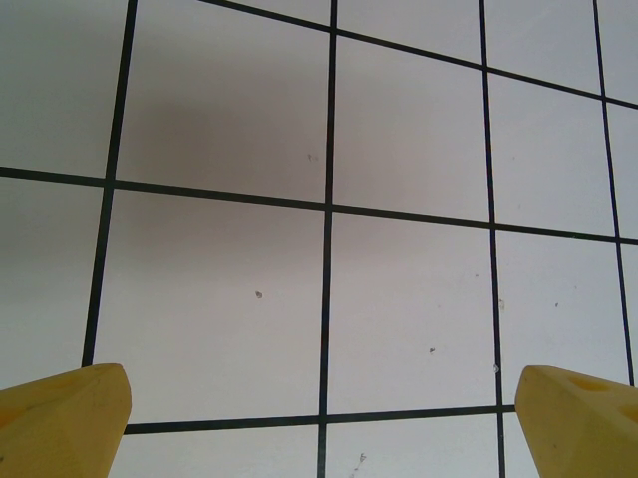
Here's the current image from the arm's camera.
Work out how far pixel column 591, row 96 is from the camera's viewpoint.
26.8 centimeters

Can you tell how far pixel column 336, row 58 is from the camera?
21.1 centimeters

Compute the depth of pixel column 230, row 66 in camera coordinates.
19.3 centimeters

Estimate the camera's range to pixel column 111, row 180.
16.8 centimeters

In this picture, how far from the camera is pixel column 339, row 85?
20.9 centimeters

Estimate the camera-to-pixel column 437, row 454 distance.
19.3 centimeters

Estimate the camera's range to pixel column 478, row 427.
20.2 centimeters

